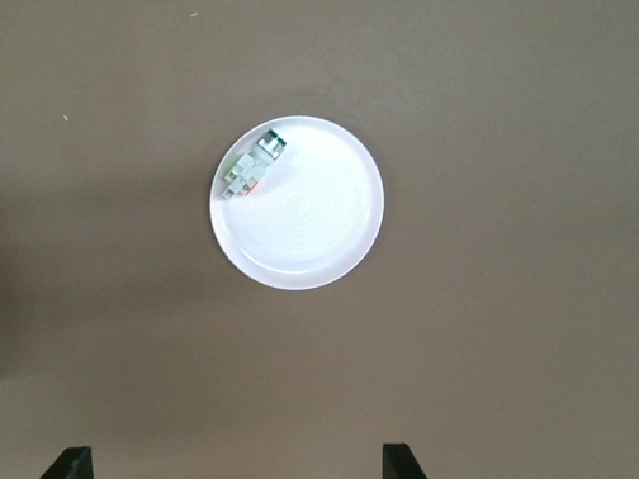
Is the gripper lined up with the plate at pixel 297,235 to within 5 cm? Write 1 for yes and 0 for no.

0

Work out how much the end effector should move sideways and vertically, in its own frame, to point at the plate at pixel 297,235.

right 4.4 cm, then up 6.0 cm

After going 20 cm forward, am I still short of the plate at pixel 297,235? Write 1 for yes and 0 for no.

1

